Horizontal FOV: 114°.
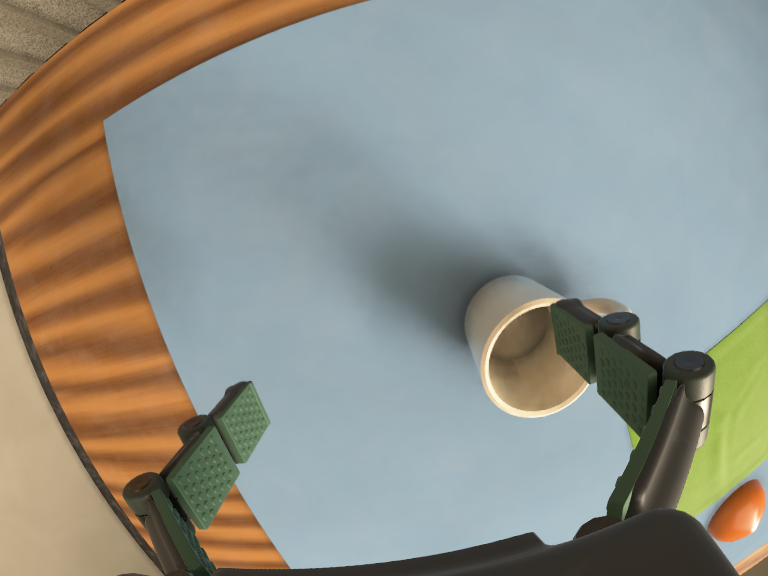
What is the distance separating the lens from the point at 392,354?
0.870 feet

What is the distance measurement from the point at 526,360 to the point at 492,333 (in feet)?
0.276

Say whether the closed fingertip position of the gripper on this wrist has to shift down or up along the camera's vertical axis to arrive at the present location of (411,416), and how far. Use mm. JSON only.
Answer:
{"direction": "down", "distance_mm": 59}

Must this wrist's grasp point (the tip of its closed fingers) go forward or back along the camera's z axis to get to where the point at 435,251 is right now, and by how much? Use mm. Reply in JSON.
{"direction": "forward", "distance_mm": 82}

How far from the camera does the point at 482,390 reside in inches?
10.58

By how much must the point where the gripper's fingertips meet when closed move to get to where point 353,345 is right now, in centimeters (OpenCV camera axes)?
(-2.9, 0.4, 9.9)

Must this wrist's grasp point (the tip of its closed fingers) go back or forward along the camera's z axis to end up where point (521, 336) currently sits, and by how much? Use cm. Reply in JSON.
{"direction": "forward", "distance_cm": 8.6}

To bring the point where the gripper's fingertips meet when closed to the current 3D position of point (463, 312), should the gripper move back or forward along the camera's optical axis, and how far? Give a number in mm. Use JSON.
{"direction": "forward", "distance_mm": 90}

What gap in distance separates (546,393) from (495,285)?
2.87 inches

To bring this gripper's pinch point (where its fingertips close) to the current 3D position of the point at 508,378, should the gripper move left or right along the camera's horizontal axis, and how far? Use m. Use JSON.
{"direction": "right", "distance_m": 0.070}

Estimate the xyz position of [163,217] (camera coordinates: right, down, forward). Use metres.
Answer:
(-0.163, -0.052, 0.251)

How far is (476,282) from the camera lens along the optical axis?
9.89 inches

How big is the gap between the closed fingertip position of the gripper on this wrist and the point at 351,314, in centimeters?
10.0

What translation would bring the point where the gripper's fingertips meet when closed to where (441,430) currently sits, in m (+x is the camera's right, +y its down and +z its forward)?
(0.036, 0.072, 0.112)

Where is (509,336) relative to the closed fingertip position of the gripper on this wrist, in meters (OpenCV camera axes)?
(0.077, -0.003, 0.086)

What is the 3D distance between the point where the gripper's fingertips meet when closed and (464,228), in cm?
11.6

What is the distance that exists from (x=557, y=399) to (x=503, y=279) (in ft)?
0.270

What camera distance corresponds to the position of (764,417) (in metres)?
0.268

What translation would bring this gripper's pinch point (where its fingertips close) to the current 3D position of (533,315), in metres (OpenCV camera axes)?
(0.093, -0.018, 0.082)

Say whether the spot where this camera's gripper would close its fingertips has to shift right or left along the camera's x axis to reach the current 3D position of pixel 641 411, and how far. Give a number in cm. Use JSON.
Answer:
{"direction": "right", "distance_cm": 6.5}
